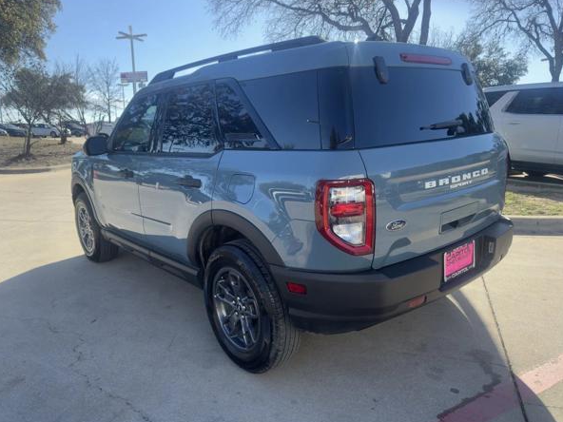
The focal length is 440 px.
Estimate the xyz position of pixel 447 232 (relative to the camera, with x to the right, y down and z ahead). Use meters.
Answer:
(0.99, 0.13, 2.61)

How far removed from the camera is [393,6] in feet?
61.3

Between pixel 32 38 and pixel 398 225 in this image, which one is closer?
pixel 398 225

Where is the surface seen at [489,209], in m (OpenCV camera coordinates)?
(1.41, -0.01, 2.99)

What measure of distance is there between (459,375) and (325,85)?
75.9 inches

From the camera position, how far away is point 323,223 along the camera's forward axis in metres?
2.19

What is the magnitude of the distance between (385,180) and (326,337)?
1.48 metres

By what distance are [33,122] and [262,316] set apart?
693 inches

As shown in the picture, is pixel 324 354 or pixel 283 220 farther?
pixel 324 354

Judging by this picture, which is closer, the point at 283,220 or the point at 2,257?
the point at 283,220

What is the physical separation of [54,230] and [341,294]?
5.61 meters

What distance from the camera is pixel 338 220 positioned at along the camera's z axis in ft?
7.20

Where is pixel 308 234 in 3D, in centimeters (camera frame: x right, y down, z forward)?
(14, 12, 224)

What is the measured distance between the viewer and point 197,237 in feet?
10.0

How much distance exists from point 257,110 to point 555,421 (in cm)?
235

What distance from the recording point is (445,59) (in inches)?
114

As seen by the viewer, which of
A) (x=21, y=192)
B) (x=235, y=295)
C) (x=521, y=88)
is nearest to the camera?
(x=235, y=295)

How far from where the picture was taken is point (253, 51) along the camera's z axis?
3.07 m

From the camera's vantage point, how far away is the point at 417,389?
2603 mm

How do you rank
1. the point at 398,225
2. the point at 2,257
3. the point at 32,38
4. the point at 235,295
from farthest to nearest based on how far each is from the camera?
the point at 32,38
the point at 2,257
the point at 235,295
the point at 398,225

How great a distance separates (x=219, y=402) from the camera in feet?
8.41

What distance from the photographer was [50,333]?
3.44 m

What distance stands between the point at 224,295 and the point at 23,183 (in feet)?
34.8
